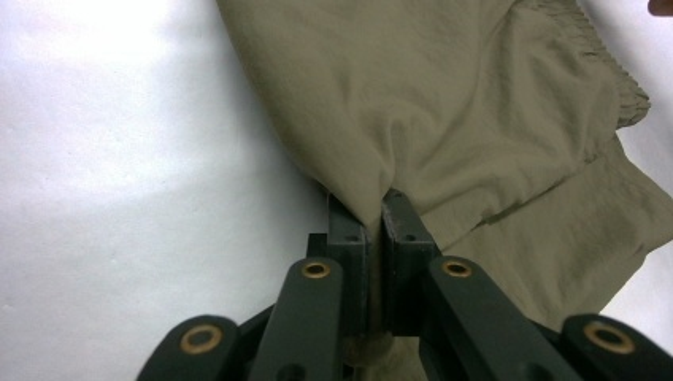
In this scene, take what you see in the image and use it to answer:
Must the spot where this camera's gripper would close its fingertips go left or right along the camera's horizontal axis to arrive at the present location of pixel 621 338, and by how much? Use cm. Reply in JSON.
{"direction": "right", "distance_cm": 3.7}

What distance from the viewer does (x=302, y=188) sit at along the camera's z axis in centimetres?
14.4

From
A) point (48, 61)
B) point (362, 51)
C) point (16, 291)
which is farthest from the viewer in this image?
point (362, 51)

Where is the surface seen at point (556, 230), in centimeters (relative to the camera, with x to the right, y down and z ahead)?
(12.1, 2.2, 18.8)

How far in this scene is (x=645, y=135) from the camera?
0.270 m

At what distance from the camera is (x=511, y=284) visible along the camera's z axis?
0.165 meters

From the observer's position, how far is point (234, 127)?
0.140m

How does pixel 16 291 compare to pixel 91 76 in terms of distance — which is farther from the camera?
pixel 91 76

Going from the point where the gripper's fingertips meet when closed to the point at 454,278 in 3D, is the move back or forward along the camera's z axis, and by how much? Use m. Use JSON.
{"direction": "back", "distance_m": 0.045}

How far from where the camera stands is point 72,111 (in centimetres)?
11.9

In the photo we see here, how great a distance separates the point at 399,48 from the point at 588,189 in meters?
0.141

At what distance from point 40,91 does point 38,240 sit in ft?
0.170

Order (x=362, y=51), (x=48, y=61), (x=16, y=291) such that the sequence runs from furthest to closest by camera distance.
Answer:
(x=362, y=51), (x=48, y=61), (x=16, y=291)

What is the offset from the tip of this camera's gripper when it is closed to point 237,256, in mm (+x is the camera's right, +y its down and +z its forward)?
(-46, 17, 13)

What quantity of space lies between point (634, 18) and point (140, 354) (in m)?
0.460

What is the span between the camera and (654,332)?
21.1 centimetres

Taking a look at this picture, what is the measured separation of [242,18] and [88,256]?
0.300ft

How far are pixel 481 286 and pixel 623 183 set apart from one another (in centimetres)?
20.7

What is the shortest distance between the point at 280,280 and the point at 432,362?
0.071 m

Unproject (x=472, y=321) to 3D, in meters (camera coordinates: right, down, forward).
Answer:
(0.023, 0.022, 0.057)

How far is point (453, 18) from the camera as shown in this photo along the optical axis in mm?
191

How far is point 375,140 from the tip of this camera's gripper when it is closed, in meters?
0.029

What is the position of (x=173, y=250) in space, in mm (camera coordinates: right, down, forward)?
(-56, 21, 119)

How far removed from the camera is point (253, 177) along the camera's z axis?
13.8 centimetres

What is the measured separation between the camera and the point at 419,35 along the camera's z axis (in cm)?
18.1

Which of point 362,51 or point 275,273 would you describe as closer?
point 275,273
